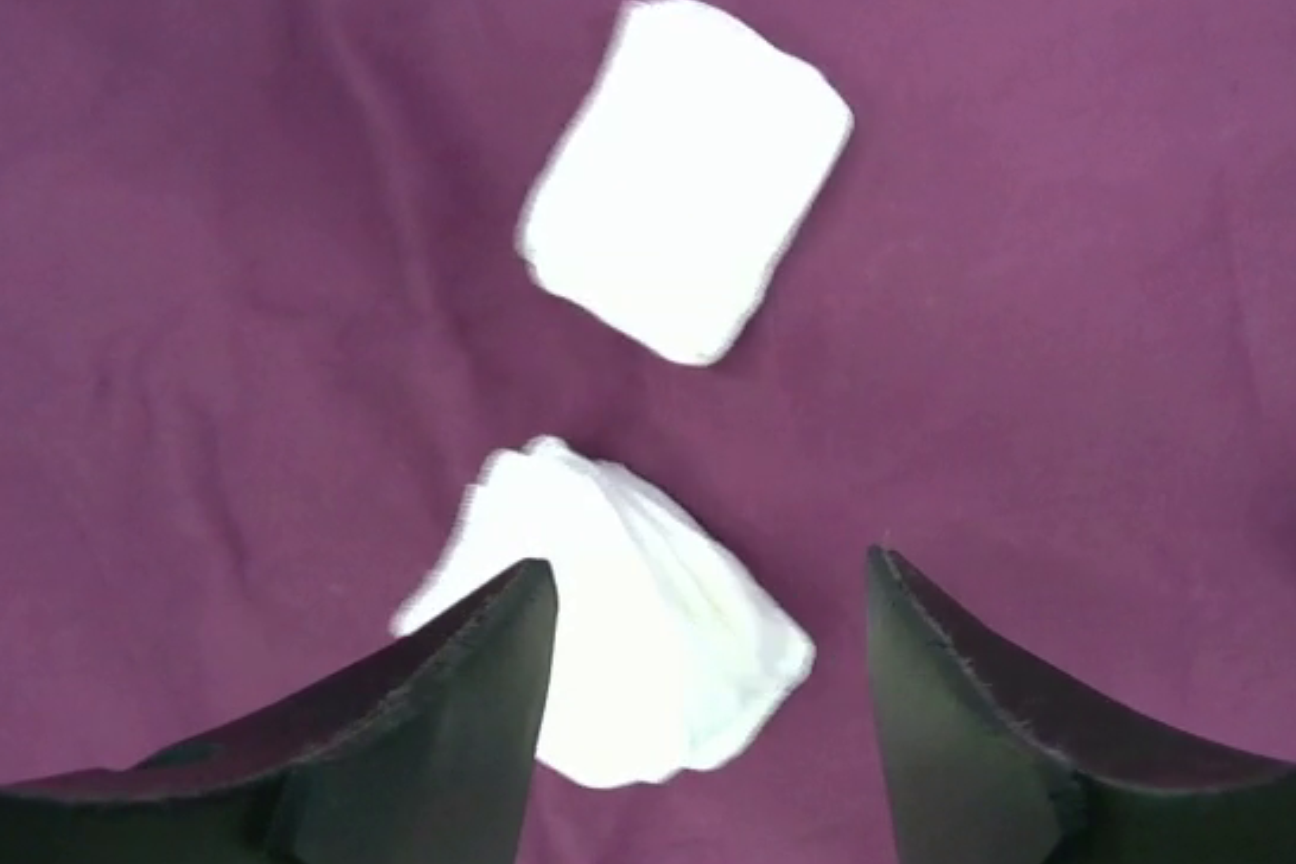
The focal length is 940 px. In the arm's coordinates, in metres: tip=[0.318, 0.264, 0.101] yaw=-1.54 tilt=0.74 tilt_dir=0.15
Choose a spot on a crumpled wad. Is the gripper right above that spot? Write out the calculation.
Crumpled wad: at (620, 637)
Spot straight below the gripper: (755, 490)
Offset right in the image: about -0.027 m
Offset up in the image: about -0.026 m
Image right, in the arm's axes = (cos(yaw), sin(yaw)) = (cos(-1.54), sin(-1.54)) = (0.031, -1.000)
Image up, in the arm's axes = (-sin(yaw), cos(yaw)) = (1.000, 0.031)
Move = offset right * image right + offset up * image up = -0.027 * (0.031, -1.000) + (-0.026) * (1.000, 0.031) = (-0.027, 0.026) m
Goal = tip + move = (0.318, 0.264) + (-0.027, 0.026) = (0.291, 0.290) m
Length of the move = sqrt((-0.027)^2 + 0.026^2) = 0.037 m
Lined up (within 0.02 m)? 0.037 >= 0.02, so no
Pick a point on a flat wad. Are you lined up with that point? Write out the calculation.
Flat wad: at (684, 176)
Spot straight below the gripper: (755, 490)
Offset right in the image: about -0.013 m
Offset up in the image: about 0.069 m
Image right, in the arm's axes = (cos(yaw), sin(yaw)) = (cos(-1.54), sin(-1.54)) = (0.031, -1.000)
Image up, in the arm's axes = (-sin(yaw), cos(yaw)) = (1.000, 0.031)
Move = offset right * image right + offset up * image up = -0.013 * (0.031, -1.000) + 0.069 * (1.000, 0.031) = (0.069, 0.015) m
Goal = tip + move = (0.318, 0.264) + (0.069, 0.015) = (0.387, 0.279) m
Length of the move = sqrt(0.069^2 + 0.015^2) = 0.071 m
Lined up (within 0.02 m)? 0.071 >= 0.02, so no
